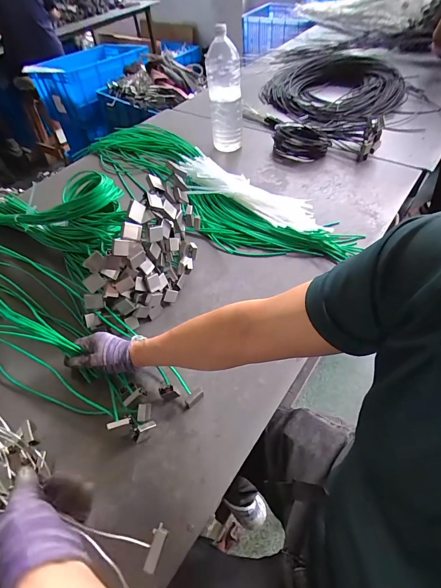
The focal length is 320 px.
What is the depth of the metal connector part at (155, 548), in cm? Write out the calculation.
Edges: (162, 523), (145, 572)
Physical span ≈ 4.9 cm
Span in pixels = √((162 - 145)² + (572 - 523)²) = 52 px
Distance from the camera = focal length × physical span / span in pixels = 320 × 4.9 / 52 = 30.2 cm
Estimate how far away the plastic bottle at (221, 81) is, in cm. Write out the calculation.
Edges: (218, 23), (231, 152)
Physical span ≈ 38.5 cm
Span in pixels = √((231 - 218)² + (152 - 23)²) = 130 px
Distance from the camera = focal length × physical span / span in pixels = 320 × 38.5 / 130 = 94.8 cm
